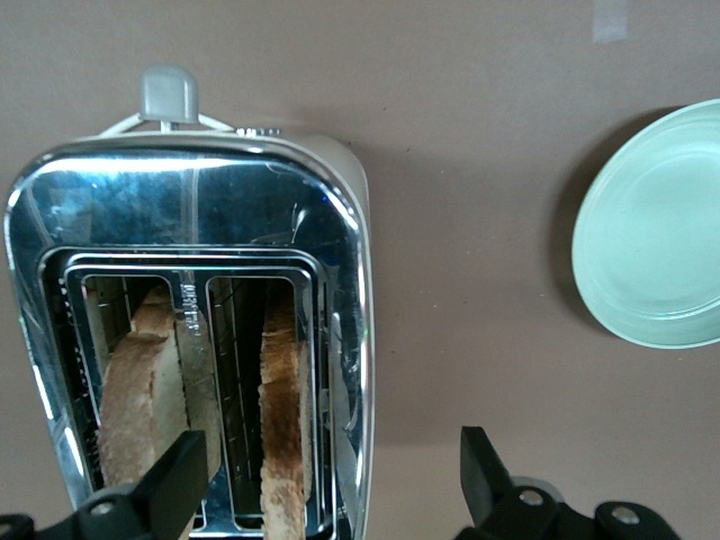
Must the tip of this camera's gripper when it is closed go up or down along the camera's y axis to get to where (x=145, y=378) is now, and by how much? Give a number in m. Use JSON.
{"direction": "up", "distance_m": 0.024}

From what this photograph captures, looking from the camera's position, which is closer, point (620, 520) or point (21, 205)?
point (620, 520)

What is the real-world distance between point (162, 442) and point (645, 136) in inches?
14.18

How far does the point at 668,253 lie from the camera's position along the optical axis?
1.171 ft

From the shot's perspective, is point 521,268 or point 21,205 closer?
point 21,205

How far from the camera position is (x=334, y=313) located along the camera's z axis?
0.18 m

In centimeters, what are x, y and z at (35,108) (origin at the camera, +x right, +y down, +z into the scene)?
(-24.7, -12.5, 32.5)

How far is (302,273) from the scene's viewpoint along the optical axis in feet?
0.58

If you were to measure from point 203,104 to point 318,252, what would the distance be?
0.22 metres

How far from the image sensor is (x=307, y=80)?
0.32m

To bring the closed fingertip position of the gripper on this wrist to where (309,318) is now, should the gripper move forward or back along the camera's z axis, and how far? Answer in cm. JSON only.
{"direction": "forward", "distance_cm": 2.1}

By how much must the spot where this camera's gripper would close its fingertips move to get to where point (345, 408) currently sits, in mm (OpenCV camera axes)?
(2, 0, 37)

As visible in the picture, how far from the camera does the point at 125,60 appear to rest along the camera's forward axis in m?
0.32

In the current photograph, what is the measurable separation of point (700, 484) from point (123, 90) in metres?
0.64

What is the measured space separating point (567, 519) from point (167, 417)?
14.2 cm

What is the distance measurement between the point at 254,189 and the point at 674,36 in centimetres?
33.4

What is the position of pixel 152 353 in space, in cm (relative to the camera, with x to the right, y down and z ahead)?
(-8.2, 3.1, 16.8)

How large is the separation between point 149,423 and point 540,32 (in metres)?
0.34

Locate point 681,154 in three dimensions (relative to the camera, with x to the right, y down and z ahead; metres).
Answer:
(0.242, -0.092, 0.329)

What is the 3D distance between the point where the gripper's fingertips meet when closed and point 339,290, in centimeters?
5.8

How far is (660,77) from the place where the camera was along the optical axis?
32.1 cm

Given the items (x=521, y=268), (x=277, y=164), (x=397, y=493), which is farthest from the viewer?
(x=397, y=493)

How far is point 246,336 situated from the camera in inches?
8.58

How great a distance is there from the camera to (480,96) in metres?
0.33

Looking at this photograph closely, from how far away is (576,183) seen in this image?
1.135ft

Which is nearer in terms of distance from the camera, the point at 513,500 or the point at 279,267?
the point at 513,500

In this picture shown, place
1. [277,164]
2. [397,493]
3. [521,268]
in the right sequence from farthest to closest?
[397,493], [521,268], [277,164]
